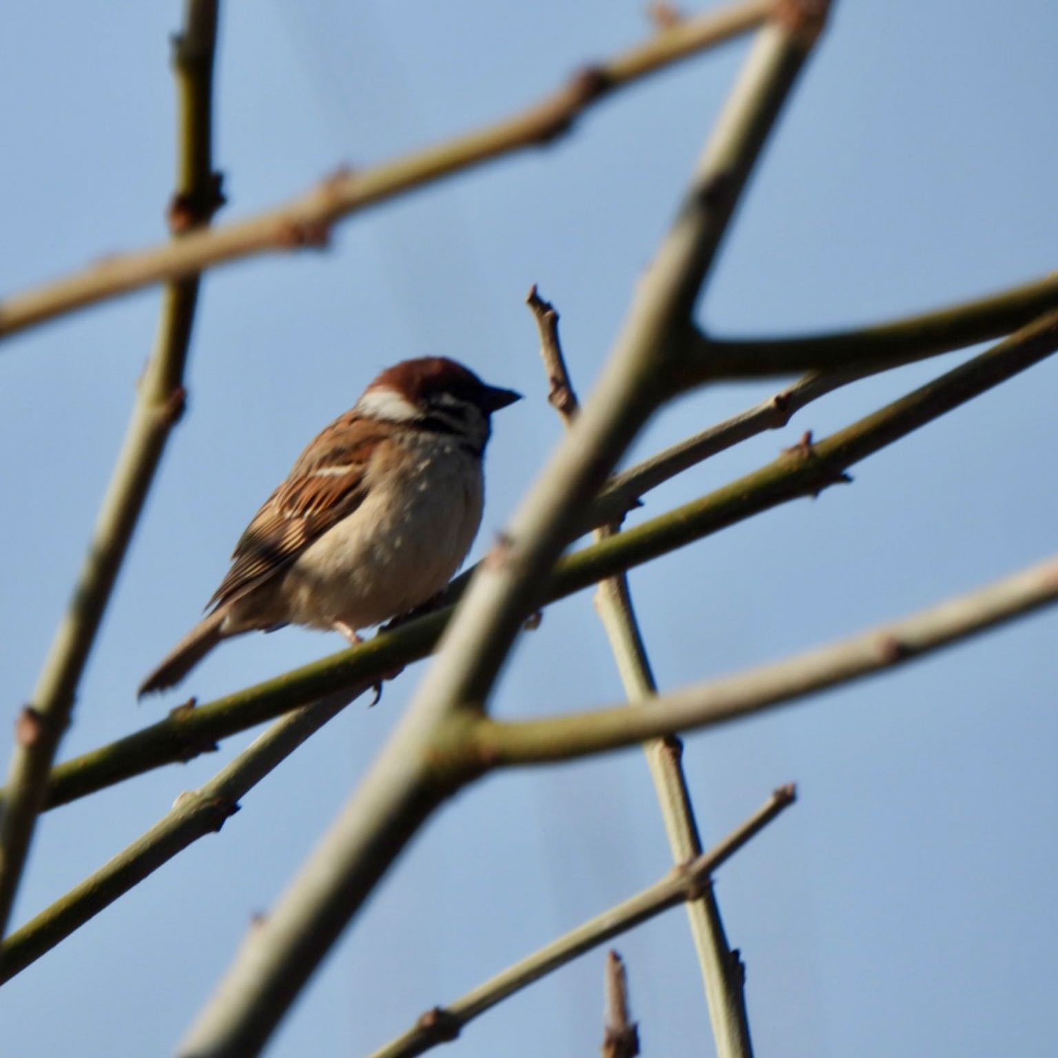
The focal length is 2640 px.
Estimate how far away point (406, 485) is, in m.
0.855
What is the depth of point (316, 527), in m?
0.861
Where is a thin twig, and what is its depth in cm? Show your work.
Location: (553, 357)
Edges: (535, 285), (570, 425)
Span in pixels = √((570 − 535)² + (425 − 285)²) = 144 px
Actual span ≈ 3.5 cm
Depth = focal length × actual span ÷ span in pixels = 2640 × 3.5 ÷ 144 = 64.2 cm
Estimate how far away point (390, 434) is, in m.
0.882
